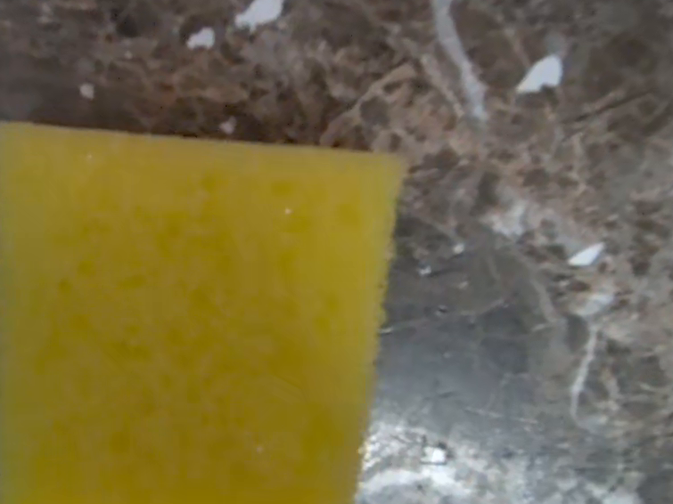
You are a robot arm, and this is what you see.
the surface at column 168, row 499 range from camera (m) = 0.104
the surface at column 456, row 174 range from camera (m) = 0.130
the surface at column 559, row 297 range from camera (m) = 0.139
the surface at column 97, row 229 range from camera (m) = 0.094
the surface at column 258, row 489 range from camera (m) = 0.108
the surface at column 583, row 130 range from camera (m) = 0.135
